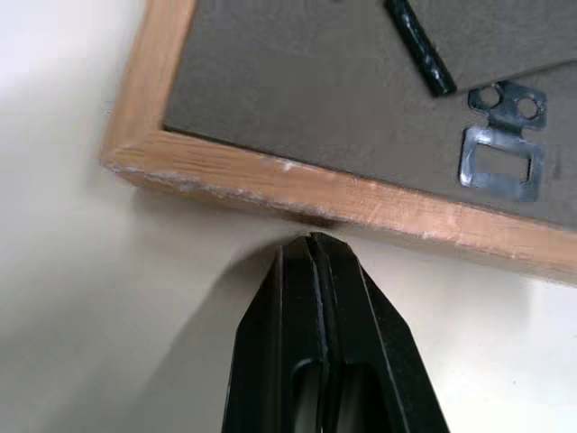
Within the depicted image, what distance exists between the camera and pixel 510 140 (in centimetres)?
9.0

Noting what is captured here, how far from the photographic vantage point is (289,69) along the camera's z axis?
8.1cm

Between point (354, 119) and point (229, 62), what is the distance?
1.21 inches

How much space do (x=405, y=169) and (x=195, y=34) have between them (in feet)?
0.182

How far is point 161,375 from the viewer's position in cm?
9.0

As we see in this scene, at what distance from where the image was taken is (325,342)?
6.0cm

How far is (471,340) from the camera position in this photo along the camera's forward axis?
0.110m

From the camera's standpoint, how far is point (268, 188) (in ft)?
0.245

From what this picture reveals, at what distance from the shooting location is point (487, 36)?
0.093m

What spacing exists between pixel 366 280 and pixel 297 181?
0.024m

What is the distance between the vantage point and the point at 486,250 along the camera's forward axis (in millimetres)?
82

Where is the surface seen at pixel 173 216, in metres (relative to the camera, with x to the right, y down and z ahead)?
(-0.030, 0.000, 0.097)

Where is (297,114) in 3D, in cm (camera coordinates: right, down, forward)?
(0.3, -2.2, 7.8)

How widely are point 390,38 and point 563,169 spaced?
0.056m

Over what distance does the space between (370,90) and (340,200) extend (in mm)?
30

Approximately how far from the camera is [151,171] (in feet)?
0.237

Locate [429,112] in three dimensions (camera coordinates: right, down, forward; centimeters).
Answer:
(3.6, -2.5, 8.6)
